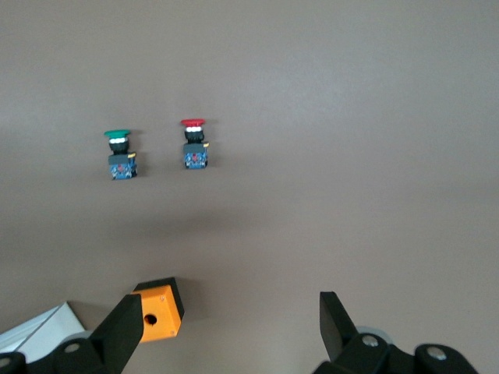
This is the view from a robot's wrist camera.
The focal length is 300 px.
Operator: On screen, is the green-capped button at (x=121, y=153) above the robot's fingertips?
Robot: Yes.
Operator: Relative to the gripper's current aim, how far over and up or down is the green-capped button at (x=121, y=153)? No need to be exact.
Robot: About 196 mm to the left and 77 mm up.
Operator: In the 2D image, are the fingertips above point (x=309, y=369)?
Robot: Yes.
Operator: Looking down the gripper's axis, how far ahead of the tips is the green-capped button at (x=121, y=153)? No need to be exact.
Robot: That'd be 335 mm.
